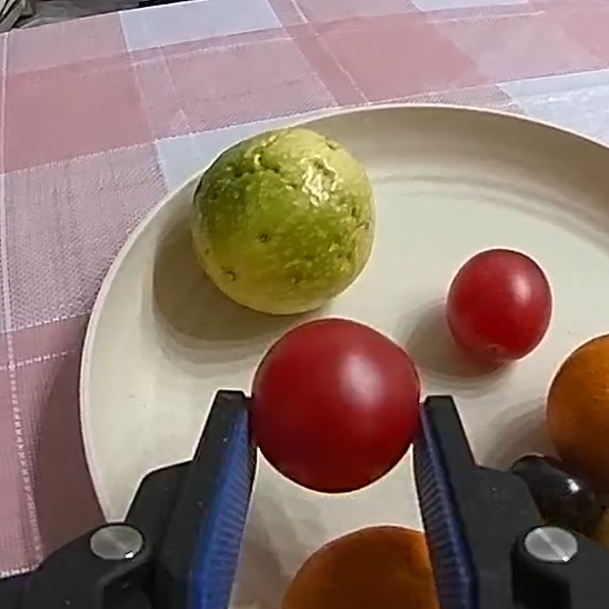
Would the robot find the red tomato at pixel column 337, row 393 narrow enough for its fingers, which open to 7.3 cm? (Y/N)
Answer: Y
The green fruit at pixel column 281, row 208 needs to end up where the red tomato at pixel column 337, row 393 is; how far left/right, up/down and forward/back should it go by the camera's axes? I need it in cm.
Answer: Right 1 cm, down 3 cm, back 5 cm
